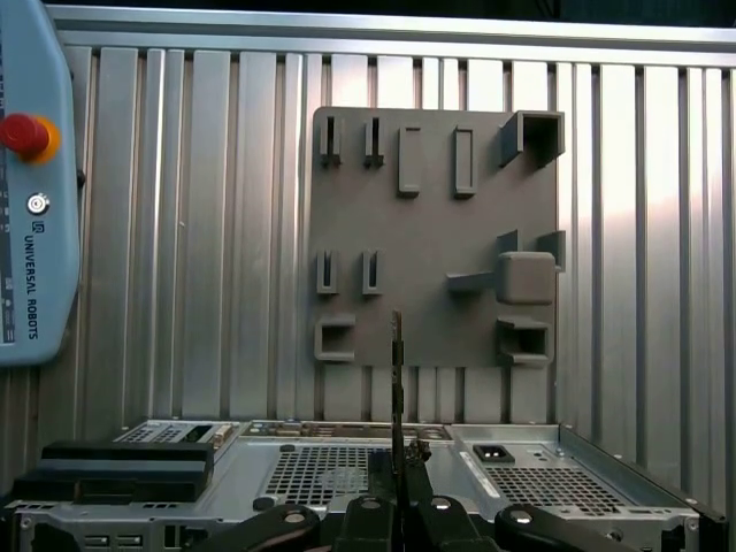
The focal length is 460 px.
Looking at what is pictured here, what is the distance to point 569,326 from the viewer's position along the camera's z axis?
0.39 m

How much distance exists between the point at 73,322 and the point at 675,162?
53.6 centimetres

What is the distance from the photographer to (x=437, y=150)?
0.38m

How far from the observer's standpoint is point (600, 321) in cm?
38.9

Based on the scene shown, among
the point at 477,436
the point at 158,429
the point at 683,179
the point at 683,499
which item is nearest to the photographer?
the point at 683,499

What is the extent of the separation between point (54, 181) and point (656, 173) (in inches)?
19.52

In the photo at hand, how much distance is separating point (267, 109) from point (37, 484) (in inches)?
12.10

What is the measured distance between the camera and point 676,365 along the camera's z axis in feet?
1.28

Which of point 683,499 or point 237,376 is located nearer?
point 683,499

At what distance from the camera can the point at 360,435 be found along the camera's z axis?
34.2 cm

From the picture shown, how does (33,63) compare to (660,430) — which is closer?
(33,63)

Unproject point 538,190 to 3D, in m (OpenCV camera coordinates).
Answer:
(0.147, -0.078, 0.387)

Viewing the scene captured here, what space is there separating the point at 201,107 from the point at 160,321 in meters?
0.18

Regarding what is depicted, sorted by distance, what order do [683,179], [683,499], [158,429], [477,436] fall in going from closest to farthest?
[683,499], [158,429], [477,436], [683,179]

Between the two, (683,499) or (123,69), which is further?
(123,69)

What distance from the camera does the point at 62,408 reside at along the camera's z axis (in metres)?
0.37

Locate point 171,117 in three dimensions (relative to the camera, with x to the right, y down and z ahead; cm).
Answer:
(-16.5, -14.0, 38.4)

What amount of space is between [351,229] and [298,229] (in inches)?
1.76

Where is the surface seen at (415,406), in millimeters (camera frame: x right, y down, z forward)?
(41, 105, 384)

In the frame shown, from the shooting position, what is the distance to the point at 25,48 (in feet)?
1.14

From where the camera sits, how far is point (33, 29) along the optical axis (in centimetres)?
34.8

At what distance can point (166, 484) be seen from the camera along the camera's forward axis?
0.750 feet

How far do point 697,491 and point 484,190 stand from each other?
319 mm
